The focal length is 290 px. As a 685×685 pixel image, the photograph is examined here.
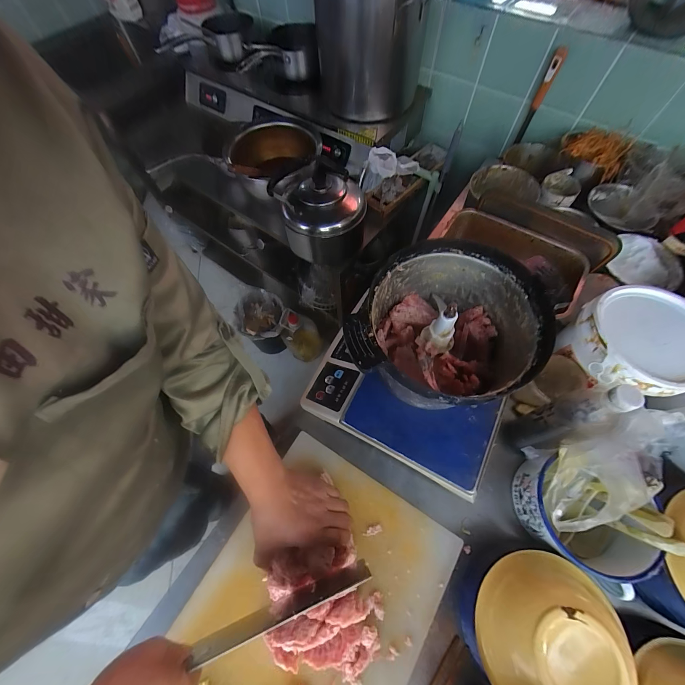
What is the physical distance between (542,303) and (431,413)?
22.1cm

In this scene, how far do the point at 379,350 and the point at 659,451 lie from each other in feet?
1.488

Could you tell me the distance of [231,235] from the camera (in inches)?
46.55

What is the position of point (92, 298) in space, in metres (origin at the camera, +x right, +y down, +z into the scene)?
(-0.152, -0.027, 0.175)

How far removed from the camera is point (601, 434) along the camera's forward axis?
389 mm

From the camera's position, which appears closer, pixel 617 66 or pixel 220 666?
pixel 220 666

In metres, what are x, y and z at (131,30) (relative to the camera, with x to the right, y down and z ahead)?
(-1.011, -1.499, 1.387)

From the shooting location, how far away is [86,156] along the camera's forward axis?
148 mm

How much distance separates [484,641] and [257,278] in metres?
1.399

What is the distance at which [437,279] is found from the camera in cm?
45.5

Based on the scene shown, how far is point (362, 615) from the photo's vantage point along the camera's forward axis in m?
0.404

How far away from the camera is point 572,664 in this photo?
340mm

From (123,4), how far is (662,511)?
103.09 inches

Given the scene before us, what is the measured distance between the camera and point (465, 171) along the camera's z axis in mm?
1069

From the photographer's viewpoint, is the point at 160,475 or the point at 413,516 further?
the point at 413,516

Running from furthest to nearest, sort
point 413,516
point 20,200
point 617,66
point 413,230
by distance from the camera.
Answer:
point 413,230, point 617,66, point 413,516, point 20,200

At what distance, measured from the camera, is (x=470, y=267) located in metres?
0.419

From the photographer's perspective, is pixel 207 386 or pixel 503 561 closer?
pixel 207 386

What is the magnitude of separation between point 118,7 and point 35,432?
227.8 centimetres

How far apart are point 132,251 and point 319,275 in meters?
0.855

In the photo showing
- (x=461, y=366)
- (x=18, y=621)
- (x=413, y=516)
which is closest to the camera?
(x=18, y=621)

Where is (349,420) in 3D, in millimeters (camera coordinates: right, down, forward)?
(10, 125, 459)

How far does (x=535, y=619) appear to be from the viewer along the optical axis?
371 mm
